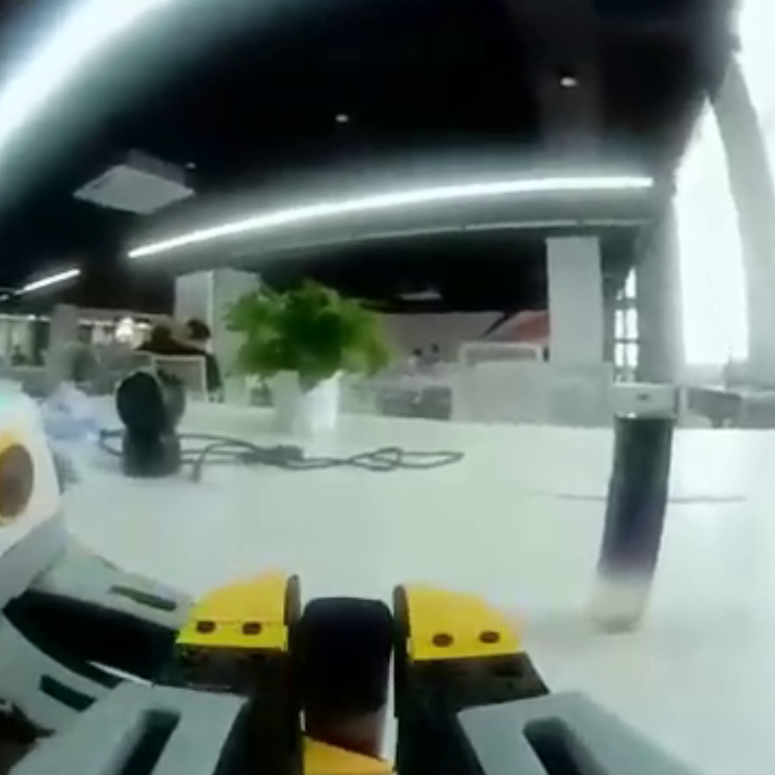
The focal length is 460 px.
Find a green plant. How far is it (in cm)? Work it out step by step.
Pixel: (312, 332)
Edge pixels: (240, 349), (375, 317)
Size in the image = sqrt((375 - 240)^2 + (349 - 317)^2) = 139 px
Actual size ≈ 28.2 cm
Depth = focal length * actual size / size in the image = 460 * 28.2 / 139 = 93.3 cm
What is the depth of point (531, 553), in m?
0.330
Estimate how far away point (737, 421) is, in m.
1.271
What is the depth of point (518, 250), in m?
4.901
